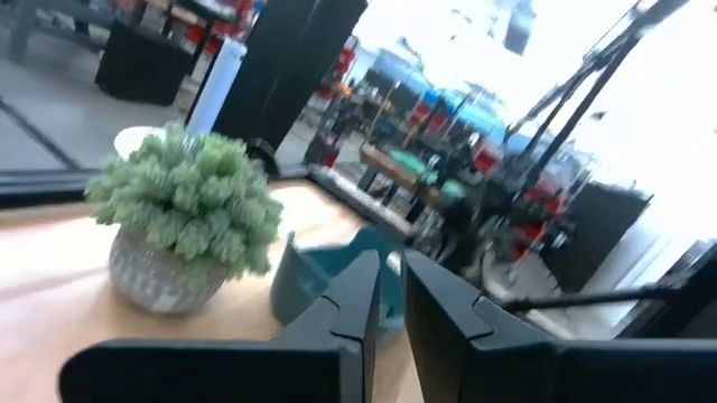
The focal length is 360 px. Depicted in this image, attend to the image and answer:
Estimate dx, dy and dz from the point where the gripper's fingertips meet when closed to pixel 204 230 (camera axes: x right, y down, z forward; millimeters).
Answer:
(-121, -1, 147)

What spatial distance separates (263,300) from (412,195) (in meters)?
1.551

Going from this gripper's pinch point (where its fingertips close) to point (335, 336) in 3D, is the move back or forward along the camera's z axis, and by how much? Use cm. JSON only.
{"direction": "back", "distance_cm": 5.1}

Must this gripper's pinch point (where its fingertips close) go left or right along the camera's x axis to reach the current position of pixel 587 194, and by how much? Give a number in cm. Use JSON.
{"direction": "right", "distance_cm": 259.5}

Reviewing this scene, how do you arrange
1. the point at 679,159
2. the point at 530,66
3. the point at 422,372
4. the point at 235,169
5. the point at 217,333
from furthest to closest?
1. the point at 530,66
2. the point at 679,159
3. the point at 217,333
4. the point at 235,169
5. the point at 422,372

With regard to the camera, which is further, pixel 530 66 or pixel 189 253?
pixel 530 66

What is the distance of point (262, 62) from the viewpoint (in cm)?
306.6

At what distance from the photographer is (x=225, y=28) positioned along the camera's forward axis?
166.21 inches

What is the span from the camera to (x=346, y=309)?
6.8 cm

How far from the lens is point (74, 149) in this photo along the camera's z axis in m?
2.126

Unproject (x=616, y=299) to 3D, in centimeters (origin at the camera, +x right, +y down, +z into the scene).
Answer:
(47.3, 17.4, 66.3)

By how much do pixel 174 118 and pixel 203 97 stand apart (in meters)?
1.261

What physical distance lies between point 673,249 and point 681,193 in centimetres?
61.2

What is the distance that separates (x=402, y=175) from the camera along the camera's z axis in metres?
1.889

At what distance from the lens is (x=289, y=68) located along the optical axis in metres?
3.080

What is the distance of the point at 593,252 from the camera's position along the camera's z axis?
414.8cm

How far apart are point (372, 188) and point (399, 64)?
3340 mm

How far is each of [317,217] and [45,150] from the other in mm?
2122

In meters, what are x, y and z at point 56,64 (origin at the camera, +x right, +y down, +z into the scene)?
(-2.598, -1.203, 3.062)

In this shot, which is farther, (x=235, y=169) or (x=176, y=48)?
(x=176, y=48)

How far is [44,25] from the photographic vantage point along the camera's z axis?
2.811m

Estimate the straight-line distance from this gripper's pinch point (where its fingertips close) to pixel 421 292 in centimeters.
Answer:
2.7

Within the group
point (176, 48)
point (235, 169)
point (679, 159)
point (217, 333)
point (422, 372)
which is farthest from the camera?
point (679, 159)

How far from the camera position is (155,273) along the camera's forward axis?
0.264 meters

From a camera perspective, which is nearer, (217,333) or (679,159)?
(217,333)

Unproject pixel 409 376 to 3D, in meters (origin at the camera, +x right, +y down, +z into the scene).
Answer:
(0.054, 0.190, 0.401)

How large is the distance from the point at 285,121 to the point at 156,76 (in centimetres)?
122.4
